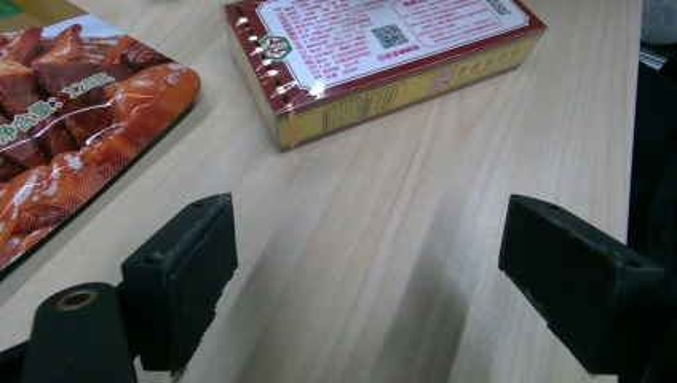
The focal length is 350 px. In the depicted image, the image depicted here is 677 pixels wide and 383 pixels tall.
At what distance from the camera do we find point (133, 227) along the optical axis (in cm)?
11.9

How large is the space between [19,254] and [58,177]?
0.026 m

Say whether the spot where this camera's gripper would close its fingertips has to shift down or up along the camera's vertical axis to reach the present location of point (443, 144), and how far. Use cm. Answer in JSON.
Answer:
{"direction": "up", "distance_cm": 2.7}

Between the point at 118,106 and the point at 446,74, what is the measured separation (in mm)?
128

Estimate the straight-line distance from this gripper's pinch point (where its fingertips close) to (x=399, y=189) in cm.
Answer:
2.5

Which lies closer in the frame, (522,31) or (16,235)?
(16,235)

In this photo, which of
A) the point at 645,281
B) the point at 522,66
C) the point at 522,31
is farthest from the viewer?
the point at 522,66

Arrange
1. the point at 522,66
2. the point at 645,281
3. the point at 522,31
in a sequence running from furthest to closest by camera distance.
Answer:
the point at 522,66 > the point at 522,31 > the point at 645,281

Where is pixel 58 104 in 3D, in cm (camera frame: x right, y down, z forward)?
(-10.3, -3.2, 12.6)

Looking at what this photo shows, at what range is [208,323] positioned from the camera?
7.6 centimetres

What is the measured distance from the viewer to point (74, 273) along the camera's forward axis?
111 mm

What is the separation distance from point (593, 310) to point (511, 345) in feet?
0.174

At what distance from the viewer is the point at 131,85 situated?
135mm

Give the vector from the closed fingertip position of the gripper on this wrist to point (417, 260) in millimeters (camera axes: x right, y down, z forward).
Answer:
(18, 17, 7)

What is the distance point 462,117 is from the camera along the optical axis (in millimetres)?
150

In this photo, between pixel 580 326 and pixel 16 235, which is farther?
pixel 16 235

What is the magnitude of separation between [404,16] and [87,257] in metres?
0.145

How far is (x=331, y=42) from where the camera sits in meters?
0.129

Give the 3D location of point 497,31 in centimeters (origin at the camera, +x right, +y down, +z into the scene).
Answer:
(6.4, -6.5, 14.0)

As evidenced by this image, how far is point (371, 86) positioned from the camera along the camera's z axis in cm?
12.4

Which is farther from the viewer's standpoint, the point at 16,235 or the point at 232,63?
the point at 232,63

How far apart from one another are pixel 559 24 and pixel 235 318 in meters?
0.210

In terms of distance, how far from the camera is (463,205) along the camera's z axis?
0.431ft

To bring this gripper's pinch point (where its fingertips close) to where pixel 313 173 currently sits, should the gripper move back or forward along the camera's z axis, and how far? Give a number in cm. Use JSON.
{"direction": "forward", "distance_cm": 1.9}

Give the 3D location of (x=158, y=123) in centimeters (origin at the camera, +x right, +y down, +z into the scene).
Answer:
(-6.8, -2.6, 13.0)

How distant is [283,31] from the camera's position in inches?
5.11

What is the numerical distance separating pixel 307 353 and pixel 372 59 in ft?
0.337
